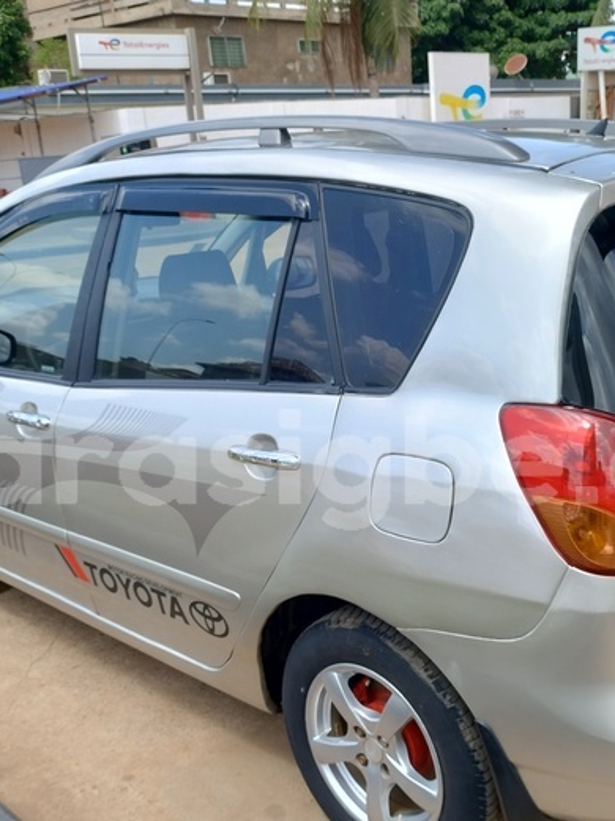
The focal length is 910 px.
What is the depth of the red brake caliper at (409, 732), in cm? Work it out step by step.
Edges: (353, 677), (434, 775)
True size ≈ 28.7 cm
Size in the image = √((434 - 353)² + (775 - 677)²) = 127 px
Depth = focal length × true size / size in the image = 910 × 28.7 / 127 = 205.6 cm
